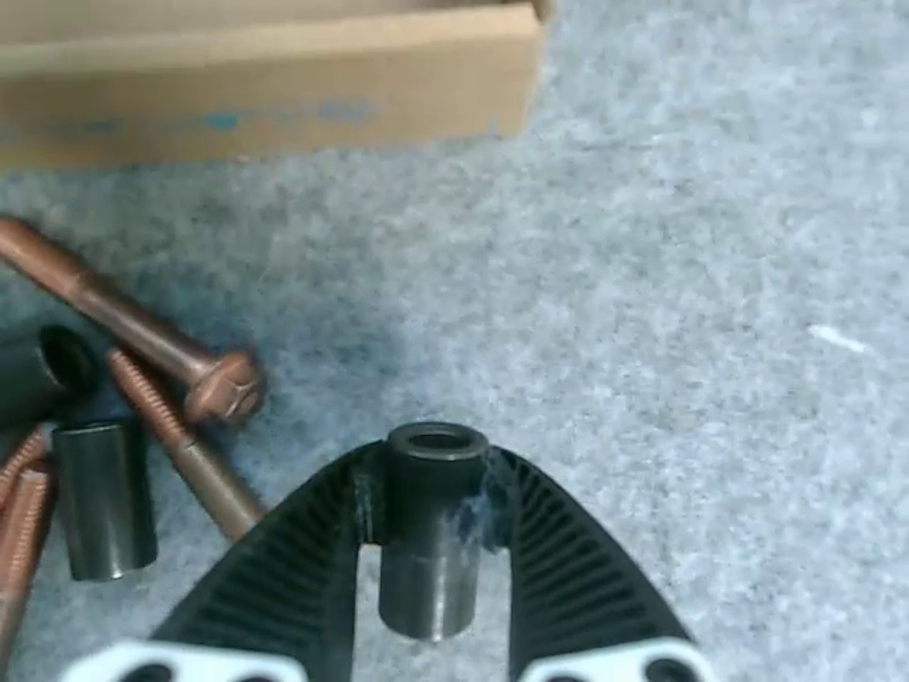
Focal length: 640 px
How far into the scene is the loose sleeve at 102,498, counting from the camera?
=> That's 140 millimeters.
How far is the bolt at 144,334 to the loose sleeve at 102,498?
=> My estimate is 37 millimeters.
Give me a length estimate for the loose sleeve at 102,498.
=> About 34 millimeters, I think.
